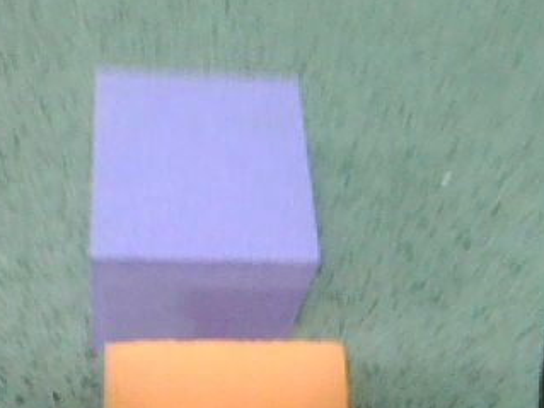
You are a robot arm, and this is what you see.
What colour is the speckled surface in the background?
The speckled surface is a greyish green.
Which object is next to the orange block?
A purple cube is next to the orange block.
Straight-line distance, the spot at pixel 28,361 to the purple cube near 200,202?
It's about 7.9 cm.
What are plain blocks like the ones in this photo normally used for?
They are normally used for stacking, building or sorting.
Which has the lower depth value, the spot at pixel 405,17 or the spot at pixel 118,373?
The spot at pixel 118,373, I think.
